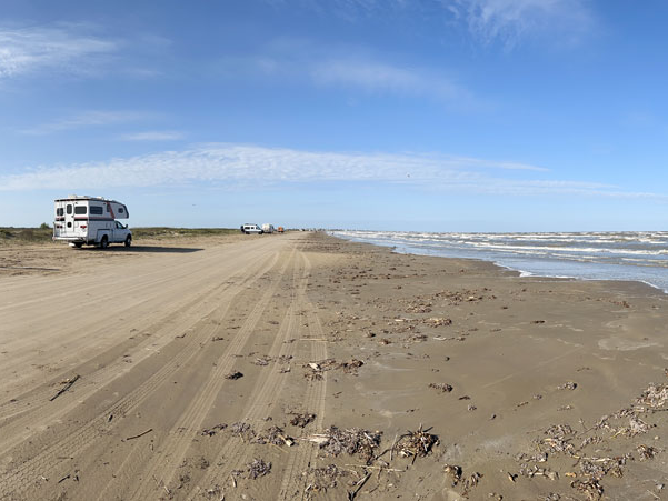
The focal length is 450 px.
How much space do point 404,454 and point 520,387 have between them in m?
2.09

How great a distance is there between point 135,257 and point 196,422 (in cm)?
1943

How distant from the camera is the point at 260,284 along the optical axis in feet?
42.1

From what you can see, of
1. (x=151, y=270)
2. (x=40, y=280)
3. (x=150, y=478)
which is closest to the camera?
(x=150, y=478)

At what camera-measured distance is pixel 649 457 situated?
3.57 metres

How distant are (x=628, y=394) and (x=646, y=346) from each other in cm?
242

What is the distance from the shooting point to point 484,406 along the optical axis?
4524mm

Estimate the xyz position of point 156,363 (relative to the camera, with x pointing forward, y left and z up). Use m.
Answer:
(5.37, 2.23, -1.42)

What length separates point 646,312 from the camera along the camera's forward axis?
31.0 ft

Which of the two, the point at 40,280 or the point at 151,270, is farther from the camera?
the point at 151,270

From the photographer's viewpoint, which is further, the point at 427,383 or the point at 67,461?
the point at 427,383

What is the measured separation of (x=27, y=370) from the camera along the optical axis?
481 centimetres

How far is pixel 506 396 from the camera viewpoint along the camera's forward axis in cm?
479

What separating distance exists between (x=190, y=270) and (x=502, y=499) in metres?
14.2

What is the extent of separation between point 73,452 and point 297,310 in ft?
20.1

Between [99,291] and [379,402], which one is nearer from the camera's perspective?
[379,402]

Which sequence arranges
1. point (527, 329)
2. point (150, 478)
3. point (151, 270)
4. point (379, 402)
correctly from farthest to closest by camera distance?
point (151, 270) → point (527, 329) → point (379, 402) → point (150, 478)

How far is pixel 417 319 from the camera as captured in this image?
338 inches

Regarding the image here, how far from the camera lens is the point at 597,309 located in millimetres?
9740

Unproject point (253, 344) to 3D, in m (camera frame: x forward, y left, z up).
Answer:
(6.45, 1.19, -1.39)

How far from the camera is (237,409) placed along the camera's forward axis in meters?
4.25

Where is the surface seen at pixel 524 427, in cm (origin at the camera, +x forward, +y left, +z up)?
(408, -164, -155)

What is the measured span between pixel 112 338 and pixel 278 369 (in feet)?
9.02
